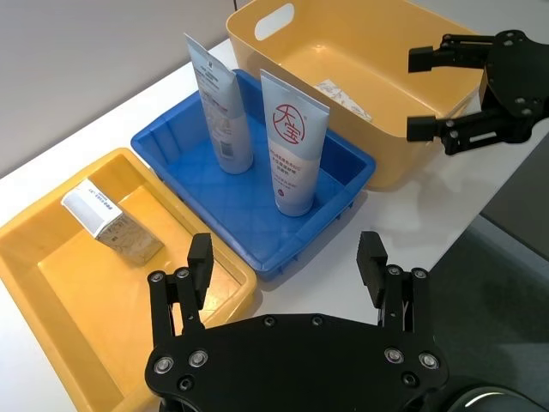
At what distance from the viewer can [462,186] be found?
451mm

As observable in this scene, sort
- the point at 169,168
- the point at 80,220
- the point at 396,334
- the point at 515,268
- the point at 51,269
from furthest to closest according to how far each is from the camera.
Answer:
the point at 515,268, the point at 169,168, the point at 51,269, the point at 80,220, the point at 396,334

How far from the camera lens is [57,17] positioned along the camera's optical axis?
40.0 cm

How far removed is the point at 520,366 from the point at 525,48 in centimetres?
127.0

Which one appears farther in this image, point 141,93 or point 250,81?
point 141,93

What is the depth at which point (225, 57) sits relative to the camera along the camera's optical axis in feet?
1.901

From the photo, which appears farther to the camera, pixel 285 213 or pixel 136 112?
pixel 136 112

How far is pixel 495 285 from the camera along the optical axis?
1.237 m

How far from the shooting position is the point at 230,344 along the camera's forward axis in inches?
4.26

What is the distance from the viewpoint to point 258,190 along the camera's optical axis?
44.6 cm

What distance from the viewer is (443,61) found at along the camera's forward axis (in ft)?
0.841

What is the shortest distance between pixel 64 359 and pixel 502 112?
386 mm

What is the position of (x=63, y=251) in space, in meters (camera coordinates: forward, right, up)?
(0.407, -0.255, -0.055)

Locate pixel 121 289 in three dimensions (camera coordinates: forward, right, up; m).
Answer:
(0.385, -0.175, -0.095)

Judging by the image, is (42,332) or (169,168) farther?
(169,168)

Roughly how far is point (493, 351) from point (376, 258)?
1282 mm

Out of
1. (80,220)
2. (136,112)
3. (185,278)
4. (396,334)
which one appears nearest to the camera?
(396,334)

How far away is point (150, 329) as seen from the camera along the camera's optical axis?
0.364 meters

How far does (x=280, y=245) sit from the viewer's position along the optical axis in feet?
1.331

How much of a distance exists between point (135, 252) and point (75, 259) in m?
0.105

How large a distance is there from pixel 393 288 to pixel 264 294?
244mm

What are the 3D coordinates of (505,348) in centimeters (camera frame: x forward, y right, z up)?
(113.3, 78.6, -48.0)

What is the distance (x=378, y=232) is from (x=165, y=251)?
26.0 centimetres
